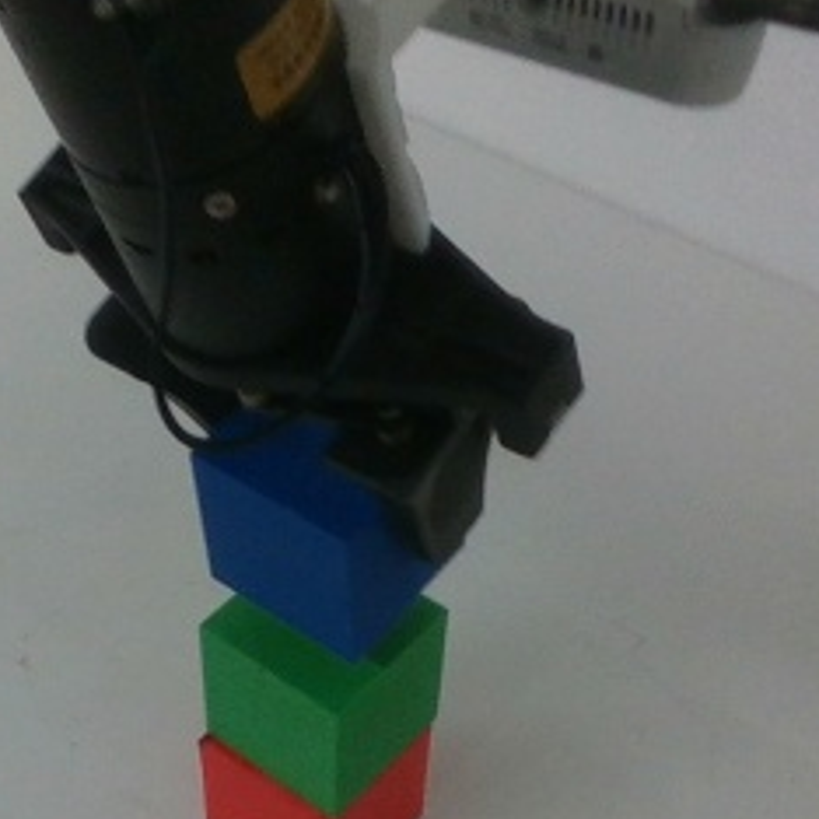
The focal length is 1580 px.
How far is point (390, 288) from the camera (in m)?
0.321
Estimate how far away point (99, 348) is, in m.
0.375
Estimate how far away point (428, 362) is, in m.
0.318
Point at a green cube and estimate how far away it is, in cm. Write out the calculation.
Pixel: (316, 712)
Opposite edges: (208, 707), (435, 707)
Apparent size = 435 - 208 = 227 px
Actual size: about 6.6 cm
Distance from the camera = focal length * actual size / apparent size = 1580 * 6.6 / 227 = 45.9 cm
